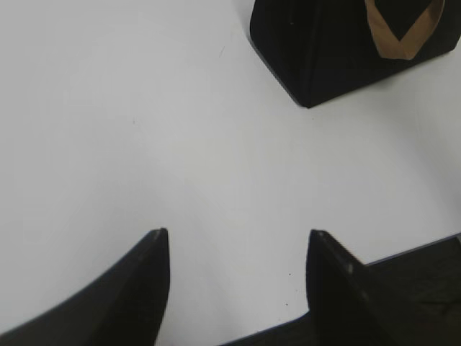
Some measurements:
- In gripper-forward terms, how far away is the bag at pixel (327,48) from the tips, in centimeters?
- 29.0 cm
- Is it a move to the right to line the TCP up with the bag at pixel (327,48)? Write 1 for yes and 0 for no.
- 1
